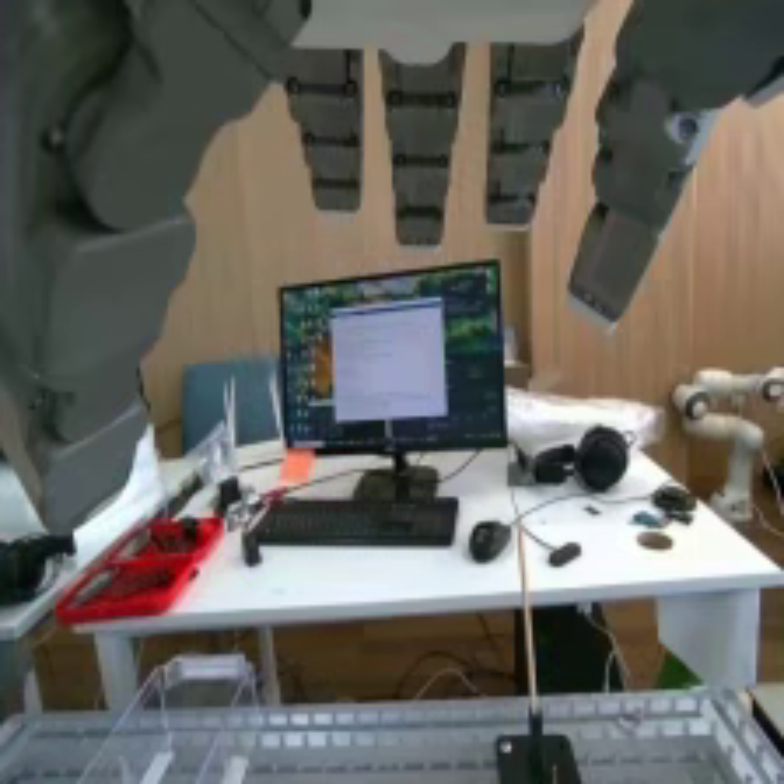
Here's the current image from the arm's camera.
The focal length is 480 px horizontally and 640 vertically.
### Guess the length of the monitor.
524 millimetres end to end.

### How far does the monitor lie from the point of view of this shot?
Approximately 1130 millimetres.

